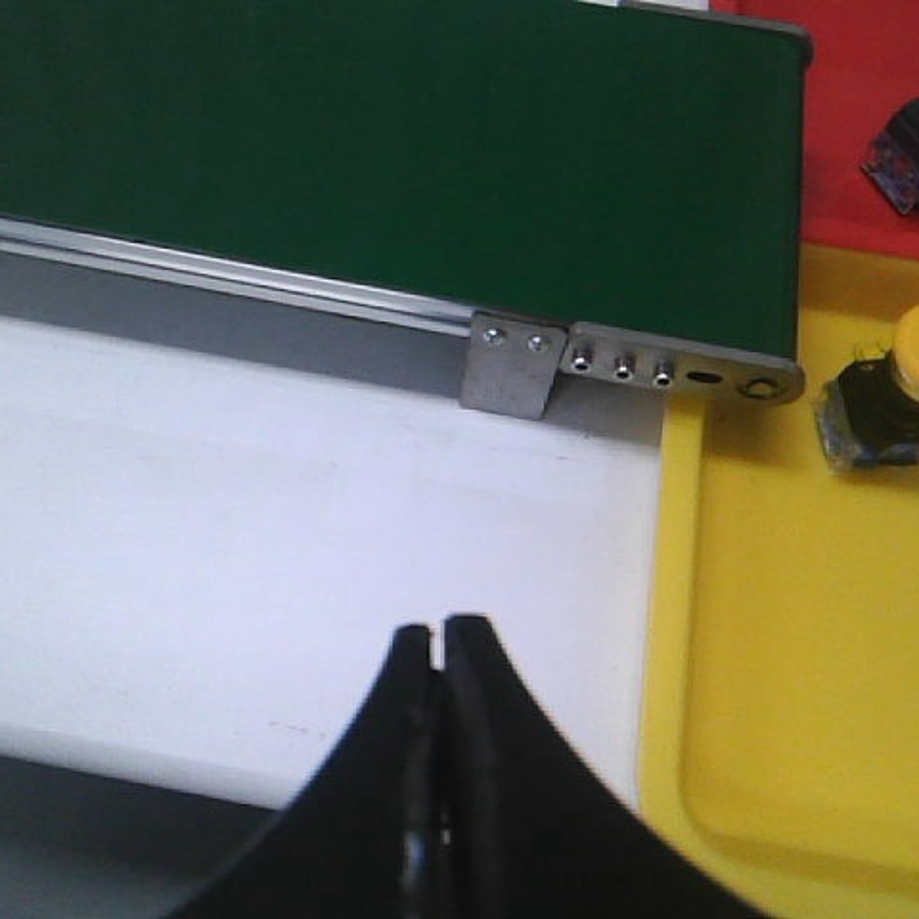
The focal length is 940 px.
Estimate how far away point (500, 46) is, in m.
0.367
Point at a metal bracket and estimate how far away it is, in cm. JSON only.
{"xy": [514, 355], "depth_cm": 33.4}
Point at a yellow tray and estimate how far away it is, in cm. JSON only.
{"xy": [847, 757], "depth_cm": 32.6}
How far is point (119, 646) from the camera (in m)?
0.335
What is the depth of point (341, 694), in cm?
33.1
